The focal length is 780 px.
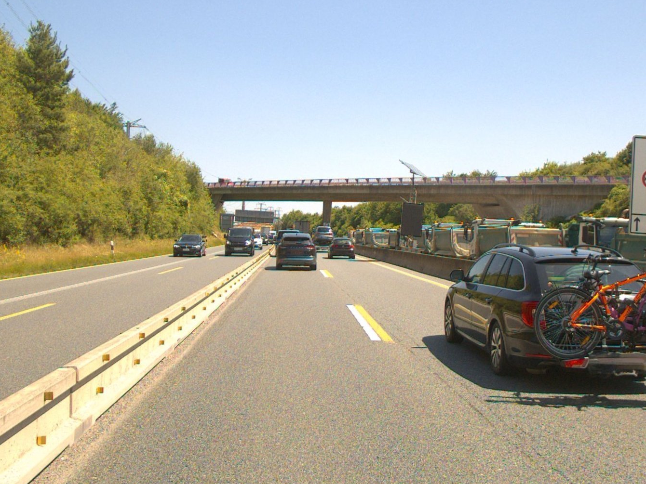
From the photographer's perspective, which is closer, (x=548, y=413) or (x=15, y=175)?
(x=548, y=413)

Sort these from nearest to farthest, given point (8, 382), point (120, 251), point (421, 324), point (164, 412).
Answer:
1. point (164, 412)
2. point (8, 382)
3. point (421, 324)
4. point (120, 251)

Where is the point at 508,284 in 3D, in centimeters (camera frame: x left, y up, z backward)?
(-213, -47, -899)

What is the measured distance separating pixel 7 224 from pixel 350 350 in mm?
27713

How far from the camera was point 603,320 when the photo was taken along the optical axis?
7621 millimetres

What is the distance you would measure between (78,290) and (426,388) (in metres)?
14.4

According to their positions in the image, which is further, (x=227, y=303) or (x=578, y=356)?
(x=227, y=303)

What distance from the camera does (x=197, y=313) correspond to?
12972 mm

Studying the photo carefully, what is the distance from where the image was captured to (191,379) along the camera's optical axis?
8.21m

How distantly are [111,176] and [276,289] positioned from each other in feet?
147

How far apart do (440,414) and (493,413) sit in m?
0.47

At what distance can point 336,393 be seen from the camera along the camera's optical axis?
25.1ft

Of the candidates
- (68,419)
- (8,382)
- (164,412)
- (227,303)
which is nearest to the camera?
(68,419)

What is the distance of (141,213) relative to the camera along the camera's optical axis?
203ft

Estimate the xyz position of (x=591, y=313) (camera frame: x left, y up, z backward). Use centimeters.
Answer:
(-251, -64, -731)

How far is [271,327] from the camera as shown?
12.9 metres

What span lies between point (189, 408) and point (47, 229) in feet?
119

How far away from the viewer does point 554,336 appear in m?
7.21

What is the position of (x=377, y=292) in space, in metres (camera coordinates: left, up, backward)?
(-1.48, -1.32, -21.26)

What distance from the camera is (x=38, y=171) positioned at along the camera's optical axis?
39.1 m

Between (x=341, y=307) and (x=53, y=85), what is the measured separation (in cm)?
4097

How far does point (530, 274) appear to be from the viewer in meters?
7.26

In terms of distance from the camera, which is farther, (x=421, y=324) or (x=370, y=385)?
(x=421, y=324)
